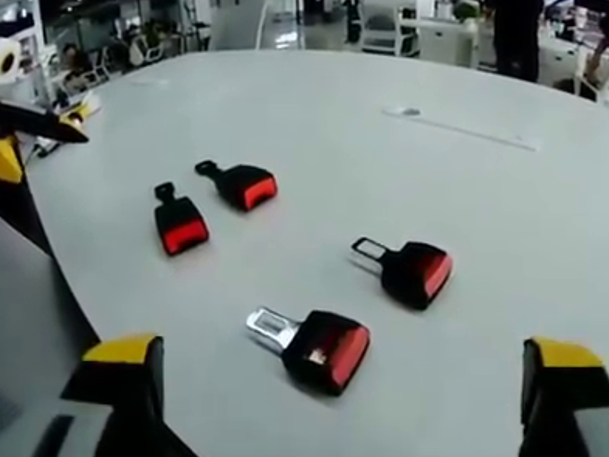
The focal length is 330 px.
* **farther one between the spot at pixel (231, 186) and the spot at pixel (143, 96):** the spot at pixel (143, 96)
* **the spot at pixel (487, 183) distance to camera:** 37.7 cm
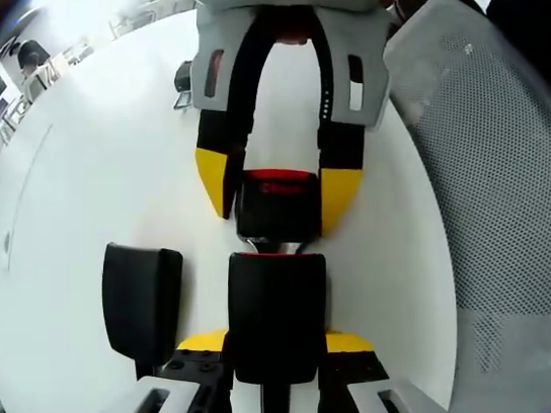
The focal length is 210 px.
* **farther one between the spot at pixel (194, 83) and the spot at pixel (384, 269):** the spot at pixel (384, 269)
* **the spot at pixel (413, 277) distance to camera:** 12.9 cm
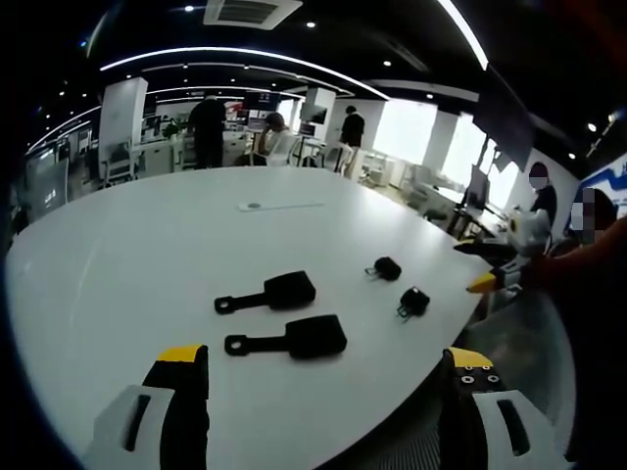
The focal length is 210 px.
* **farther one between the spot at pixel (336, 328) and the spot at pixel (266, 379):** the spot at pixel (336, 328)
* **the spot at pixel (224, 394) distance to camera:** 17.3 cm
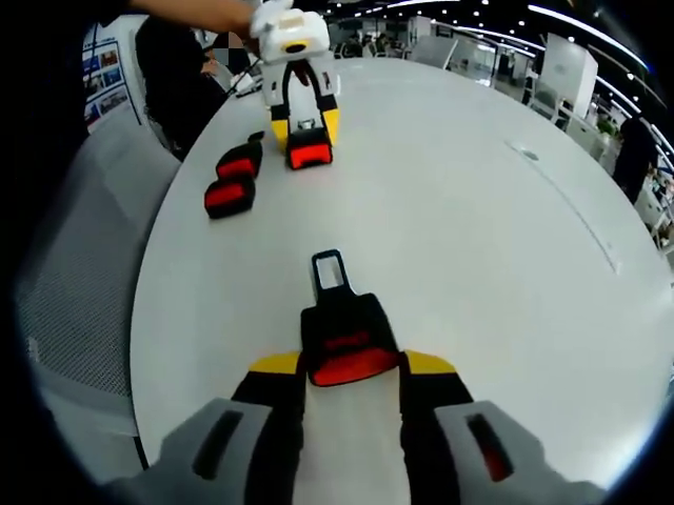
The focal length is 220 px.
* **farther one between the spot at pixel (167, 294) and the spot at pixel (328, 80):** the spot at pixel (328, 80)
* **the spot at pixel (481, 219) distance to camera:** 18.4 cm
